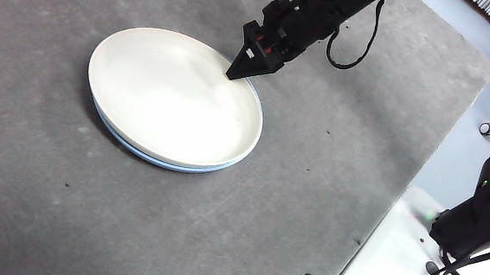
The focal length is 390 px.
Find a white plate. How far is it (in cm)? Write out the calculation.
Position in the image: (170, 98)
Endpoints: (90, 60), (256, 142)
Size in pixels = √((256 − 90)² + (142 − 60)²) = 185 px
Actual size ≈ 20.5 cm
Distance from the camera = focal length × actual size / size in pixels = 390 × 20.5 / 185 = 43.2 cm
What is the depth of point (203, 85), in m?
0.50
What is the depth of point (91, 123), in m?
0.42
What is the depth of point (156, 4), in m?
0.55
